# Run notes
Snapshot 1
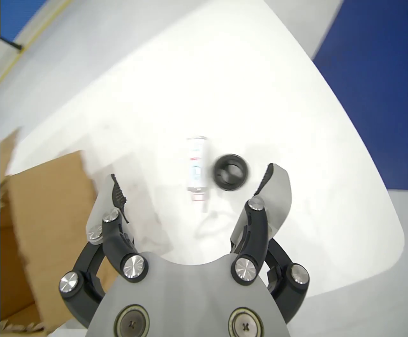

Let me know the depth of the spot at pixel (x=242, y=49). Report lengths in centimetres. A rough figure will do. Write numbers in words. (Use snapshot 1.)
Twenty-nine centimetres.
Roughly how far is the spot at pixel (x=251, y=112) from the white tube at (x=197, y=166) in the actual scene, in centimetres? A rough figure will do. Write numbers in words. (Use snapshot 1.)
Fourteen centimetres.
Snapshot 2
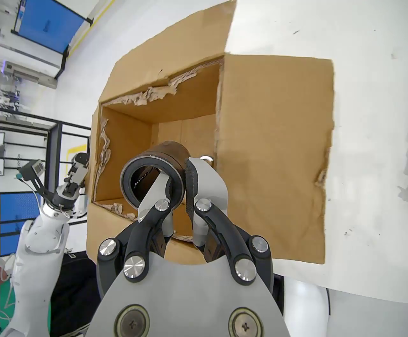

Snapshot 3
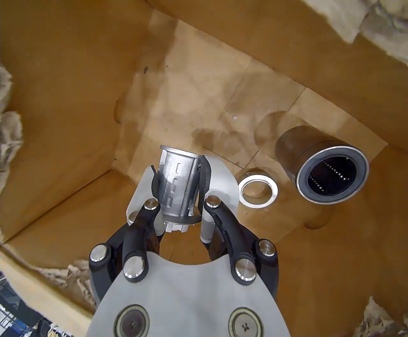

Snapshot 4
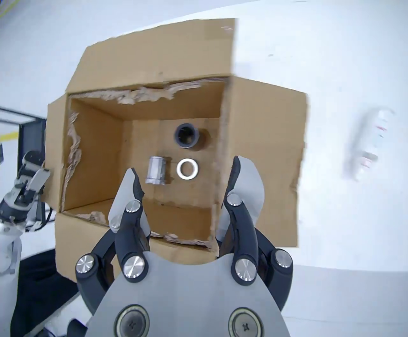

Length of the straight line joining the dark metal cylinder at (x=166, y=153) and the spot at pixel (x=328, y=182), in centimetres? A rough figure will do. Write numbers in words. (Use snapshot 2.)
Twenty-seven centimetres.
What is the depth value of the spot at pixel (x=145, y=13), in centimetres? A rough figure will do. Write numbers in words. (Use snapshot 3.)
Fourteen centimetres.
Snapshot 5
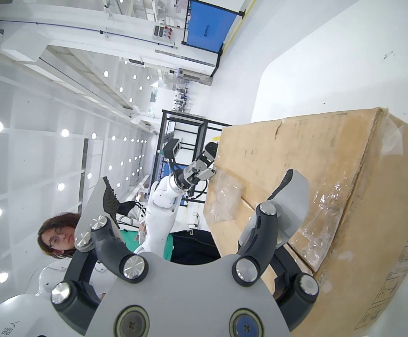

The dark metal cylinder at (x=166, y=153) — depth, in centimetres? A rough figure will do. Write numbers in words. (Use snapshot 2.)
Twelve centimetres.
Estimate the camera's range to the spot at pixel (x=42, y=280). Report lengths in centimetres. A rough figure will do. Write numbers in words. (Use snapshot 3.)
Twelve centimetres.
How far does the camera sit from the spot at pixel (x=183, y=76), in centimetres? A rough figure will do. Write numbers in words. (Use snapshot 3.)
Seventeen centimetres.
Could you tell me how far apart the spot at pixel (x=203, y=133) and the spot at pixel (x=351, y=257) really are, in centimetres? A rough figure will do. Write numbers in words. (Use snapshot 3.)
Twenty centimetres.
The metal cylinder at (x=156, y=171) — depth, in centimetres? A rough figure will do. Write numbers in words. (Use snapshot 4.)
Thirty-six centimetres.
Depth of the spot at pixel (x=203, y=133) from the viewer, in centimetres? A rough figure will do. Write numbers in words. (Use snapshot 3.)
Nineteen centimetres.
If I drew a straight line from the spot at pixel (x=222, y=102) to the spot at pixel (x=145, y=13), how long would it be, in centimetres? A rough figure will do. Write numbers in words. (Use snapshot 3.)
Eleven centimetres.
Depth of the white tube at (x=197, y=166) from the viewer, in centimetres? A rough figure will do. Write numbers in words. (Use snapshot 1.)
Twenty-five centimetres.
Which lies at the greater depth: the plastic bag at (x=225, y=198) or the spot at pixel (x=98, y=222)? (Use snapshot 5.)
The plastic bag at (x=225, y=198).
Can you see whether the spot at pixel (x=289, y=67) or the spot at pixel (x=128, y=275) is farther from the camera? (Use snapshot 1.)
The spot at pixel (x=289, y=67).
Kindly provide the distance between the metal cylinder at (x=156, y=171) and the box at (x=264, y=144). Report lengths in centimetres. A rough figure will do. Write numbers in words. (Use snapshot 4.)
Twenty-five centimetres.
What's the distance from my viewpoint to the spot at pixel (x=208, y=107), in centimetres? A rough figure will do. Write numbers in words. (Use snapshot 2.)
Thirty-two centimetres.
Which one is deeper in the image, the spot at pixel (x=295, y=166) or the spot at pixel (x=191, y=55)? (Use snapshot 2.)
The spot at pixel (x=191, y=55).
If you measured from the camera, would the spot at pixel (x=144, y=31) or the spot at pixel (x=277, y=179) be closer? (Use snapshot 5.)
The spot at pixel (x=277, y=179).
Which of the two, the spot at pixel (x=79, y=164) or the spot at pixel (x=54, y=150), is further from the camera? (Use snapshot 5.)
The spot at pixel (x=79, y=164).
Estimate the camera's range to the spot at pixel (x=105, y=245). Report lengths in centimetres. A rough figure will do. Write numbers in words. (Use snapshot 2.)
Seven centimetres.
